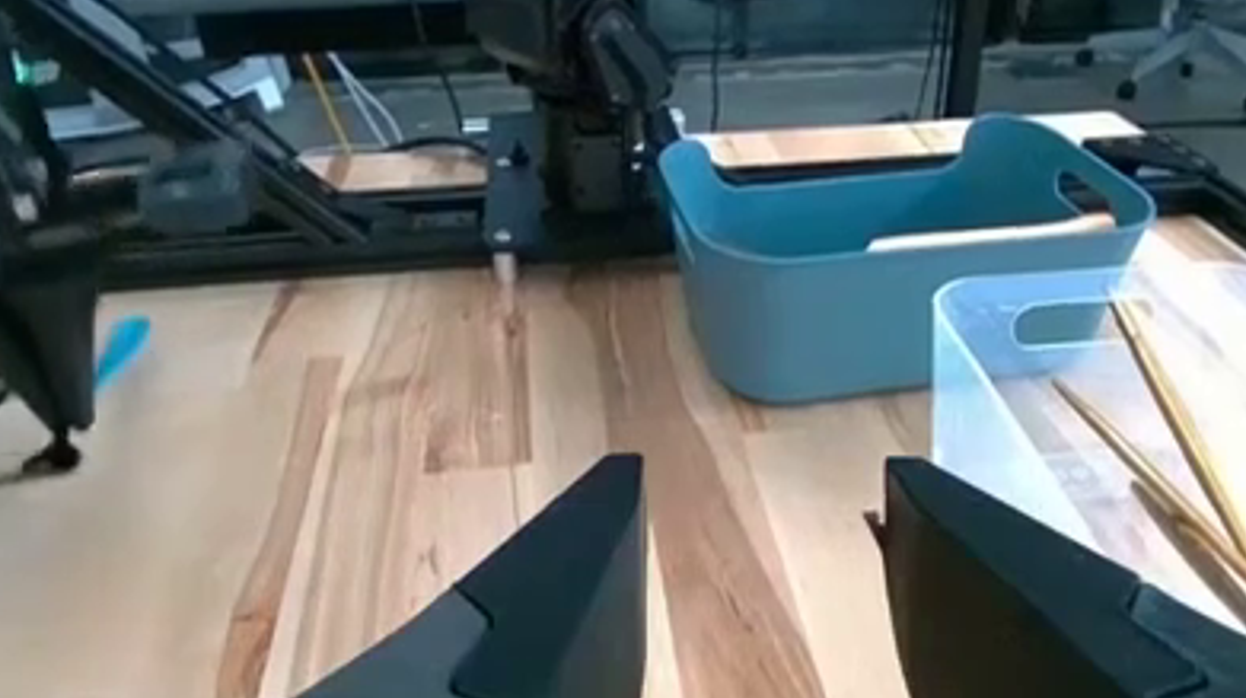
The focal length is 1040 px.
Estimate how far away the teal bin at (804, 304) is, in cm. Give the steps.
Actual size ≈ 19.5 cm
Edge pixels: (683, 277), (1140, 238)
Apparent size = √((1140 − 683)² + (277 − 238)²) = 459 px
Depth = focal length × actual size ÷ apparent size = 1040 × 19.5 ÷ 459 = 44.2 cm
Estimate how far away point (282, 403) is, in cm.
46.2
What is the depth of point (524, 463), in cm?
42.6
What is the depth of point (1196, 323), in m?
0.45
